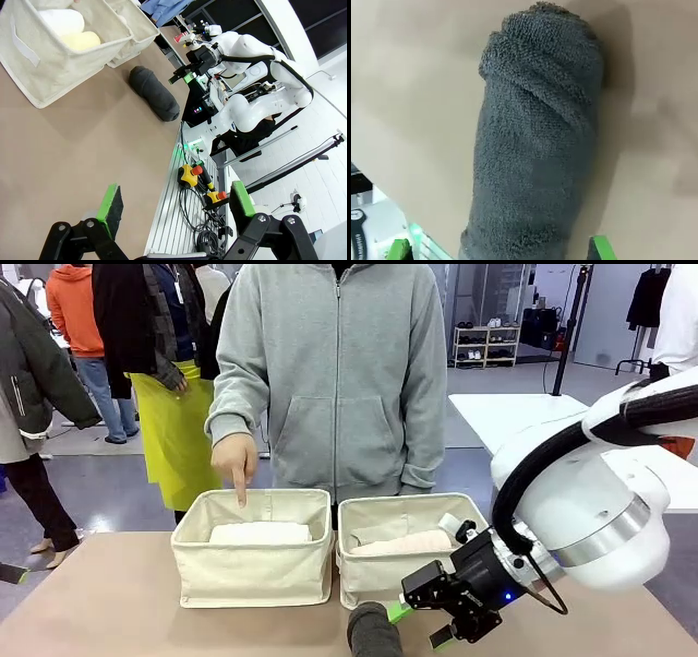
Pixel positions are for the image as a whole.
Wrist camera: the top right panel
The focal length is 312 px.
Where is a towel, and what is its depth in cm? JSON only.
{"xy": [535, 146], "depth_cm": 17.5}
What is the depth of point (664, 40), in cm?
17.2
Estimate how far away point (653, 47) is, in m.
0.178
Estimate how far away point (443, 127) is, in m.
0.336
